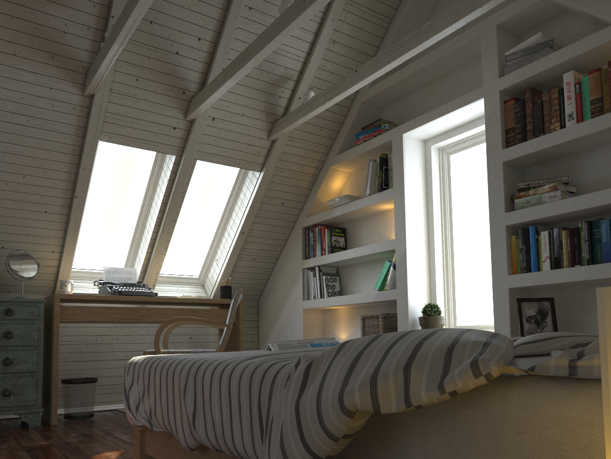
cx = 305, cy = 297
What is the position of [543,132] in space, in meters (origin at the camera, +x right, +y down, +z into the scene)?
(1.17, -0.81, 2.58)

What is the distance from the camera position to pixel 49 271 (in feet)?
11.8

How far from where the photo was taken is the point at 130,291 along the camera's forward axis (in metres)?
3.53

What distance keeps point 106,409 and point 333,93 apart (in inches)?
107

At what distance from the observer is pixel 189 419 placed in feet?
3.99

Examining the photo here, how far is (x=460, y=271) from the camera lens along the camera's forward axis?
335 cm

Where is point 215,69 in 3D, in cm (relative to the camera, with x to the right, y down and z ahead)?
(-53, -135, 311)

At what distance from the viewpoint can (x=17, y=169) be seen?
3.06m

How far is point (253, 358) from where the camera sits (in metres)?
1.12

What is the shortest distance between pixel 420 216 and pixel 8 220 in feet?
8.43

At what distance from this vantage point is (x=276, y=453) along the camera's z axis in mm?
757

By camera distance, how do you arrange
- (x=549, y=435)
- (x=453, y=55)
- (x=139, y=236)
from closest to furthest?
(x=549, y=435) → (x=453, y=55) → (x=139, y=236)

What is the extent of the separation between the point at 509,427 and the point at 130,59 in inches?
118

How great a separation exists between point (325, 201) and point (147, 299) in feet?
5.10

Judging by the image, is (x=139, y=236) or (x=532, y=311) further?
(x=139, y=236)

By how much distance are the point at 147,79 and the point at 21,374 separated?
73.8 inches

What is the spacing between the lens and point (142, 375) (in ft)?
4.99

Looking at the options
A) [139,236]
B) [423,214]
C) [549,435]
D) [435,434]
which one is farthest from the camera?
[139,236]

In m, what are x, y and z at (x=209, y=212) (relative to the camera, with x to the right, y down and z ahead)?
(-0.76, -0.67, 4.15)

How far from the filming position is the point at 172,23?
2880 mm

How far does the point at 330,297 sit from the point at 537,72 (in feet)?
6.38

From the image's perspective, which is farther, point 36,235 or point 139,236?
point 139,236

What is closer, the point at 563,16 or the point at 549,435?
the point at 549,435
